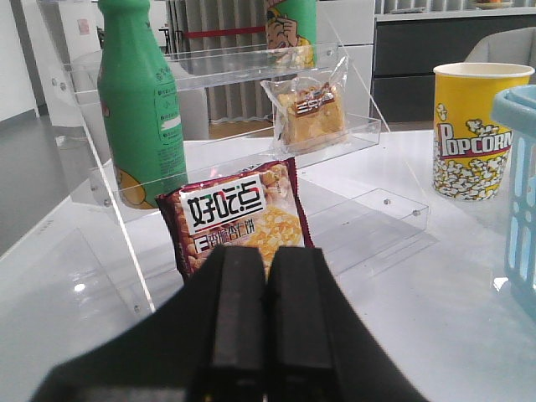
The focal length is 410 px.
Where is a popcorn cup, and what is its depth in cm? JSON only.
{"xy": [473, 129], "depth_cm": 53.6}
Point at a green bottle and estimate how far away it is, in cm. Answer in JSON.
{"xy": [138, 100], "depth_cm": 34.1}
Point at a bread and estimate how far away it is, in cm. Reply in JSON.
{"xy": [310, 113], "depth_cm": 46.7}
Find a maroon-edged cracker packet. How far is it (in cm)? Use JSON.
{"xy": [239, 213], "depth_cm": 36.9}
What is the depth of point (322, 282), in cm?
9.6
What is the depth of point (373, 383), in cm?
6.7
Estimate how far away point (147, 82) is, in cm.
34.0
